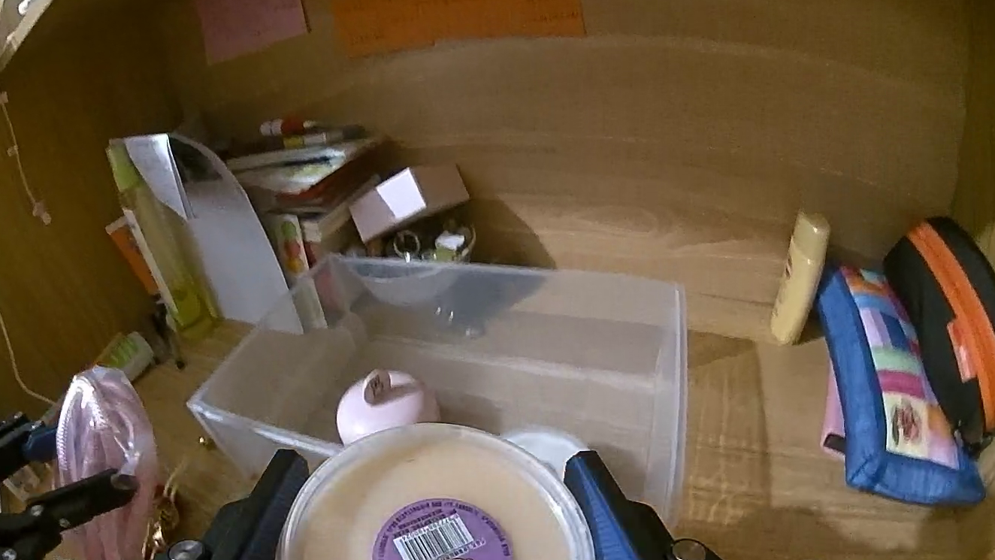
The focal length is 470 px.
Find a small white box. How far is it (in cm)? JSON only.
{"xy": [418, 191], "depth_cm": 32.9}
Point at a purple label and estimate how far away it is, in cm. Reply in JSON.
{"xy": [443, 558], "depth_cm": 8.8}
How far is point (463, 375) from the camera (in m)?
0.33
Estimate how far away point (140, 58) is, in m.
0.38
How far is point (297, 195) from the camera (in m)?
0.33
